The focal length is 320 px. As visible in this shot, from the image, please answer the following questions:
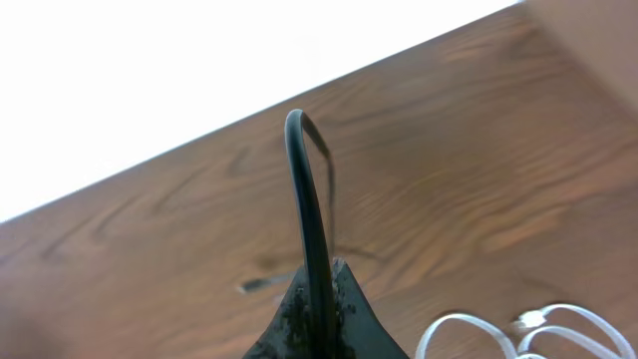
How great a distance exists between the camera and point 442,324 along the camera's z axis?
0.372 metres

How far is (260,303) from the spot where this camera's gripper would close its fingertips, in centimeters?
36.1

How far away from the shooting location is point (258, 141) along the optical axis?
53.5 centimetres

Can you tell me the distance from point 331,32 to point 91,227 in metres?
0.495

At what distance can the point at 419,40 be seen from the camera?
21.77 inches

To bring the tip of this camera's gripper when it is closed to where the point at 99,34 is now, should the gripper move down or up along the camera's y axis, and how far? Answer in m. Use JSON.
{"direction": "up", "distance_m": 0.200}

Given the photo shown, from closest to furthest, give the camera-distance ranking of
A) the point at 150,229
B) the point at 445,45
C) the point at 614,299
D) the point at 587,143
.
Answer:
the point at 614,299
the point at 587,143
the point at 150,229
the point at 445,45

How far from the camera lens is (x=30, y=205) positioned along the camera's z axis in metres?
0.555

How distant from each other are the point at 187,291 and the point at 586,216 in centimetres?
52.4

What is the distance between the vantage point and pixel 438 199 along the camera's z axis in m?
0.436

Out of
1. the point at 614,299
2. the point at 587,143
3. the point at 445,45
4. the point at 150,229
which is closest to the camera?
the point at 614,299

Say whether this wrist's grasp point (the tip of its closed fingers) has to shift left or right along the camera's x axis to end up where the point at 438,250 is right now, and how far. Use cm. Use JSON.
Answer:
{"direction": "right", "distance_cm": 15.4}

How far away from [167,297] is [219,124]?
28.2 cm

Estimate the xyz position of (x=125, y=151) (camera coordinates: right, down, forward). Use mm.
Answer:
(-312, -44, 525)

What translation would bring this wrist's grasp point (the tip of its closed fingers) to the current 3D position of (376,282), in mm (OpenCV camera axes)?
(76, 97, 312)

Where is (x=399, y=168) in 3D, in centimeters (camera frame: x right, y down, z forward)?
(12.0, -1.4, 46.7)

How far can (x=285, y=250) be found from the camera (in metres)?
0.448

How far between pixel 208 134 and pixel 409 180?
344mm

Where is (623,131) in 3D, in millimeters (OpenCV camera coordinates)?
(407, -62, 425)

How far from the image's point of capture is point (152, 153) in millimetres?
551

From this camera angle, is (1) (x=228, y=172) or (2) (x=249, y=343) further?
(1) (x=228, y=172)

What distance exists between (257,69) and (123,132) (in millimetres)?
228

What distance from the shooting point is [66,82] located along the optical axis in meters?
0.398

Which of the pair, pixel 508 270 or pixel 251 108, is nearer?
pixel 508 270

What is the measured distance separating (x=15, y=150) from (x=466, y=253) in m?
0.627

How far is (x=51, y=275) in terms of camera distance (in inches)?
19.83

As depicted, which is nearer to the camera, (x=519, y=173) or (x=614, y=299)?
(x=614, y=299)
